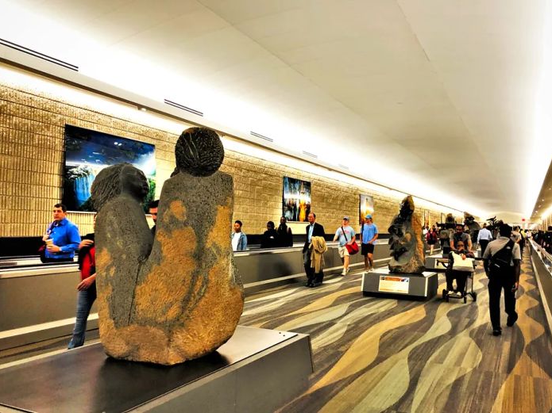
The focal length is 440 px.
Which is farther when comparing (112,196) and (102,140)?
(102,140)

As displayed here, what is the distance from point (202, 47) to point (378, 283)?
6.02m

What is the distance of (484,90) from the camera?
10.0m

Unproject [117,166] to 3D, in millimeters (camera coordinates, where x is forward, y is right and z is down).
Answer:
(3448, -1242, -318)

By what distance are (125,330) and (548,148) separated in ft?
53.4

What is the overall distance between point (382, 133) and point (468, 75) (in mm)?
5555

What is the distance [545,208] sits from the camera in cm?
4535

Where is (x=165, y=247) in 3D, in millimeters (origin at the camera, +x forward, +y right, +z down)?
(3110, -783, 293)

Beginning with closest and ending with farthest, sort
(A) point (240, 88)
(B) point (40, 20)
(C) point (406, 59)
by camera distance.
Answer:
(B) point (40, 20), (C) point (406, 59), (A) point (240, 88)

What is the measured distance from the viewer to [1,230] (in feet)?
22.4

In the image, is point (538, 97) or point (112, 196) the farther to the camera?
point (538, 97)

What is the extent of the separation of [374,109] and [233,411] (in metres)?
10.2

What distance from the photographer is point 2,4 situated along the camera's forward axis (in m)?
5.94

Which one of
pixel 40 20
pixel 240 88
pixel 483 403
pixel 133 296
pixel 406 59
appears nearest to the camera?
pixel 133 296

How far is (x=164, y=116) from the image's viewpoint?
941 centimetres

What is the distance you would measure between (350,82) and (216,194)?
24.0ft

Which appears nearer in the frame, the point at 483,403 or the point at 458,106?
the point at 483,403

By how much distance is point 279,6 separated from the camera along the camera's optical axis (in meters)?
6.23

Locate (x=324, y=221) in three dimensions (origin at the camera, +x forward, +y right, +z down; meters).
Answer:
(18.92, 2.09, 0.65)

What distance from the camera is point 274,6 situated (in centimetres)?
622

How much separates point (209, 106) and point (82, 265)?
6.70 meters

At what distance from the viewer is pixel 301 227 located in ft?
55.6

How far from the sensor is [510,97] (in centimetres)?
1041
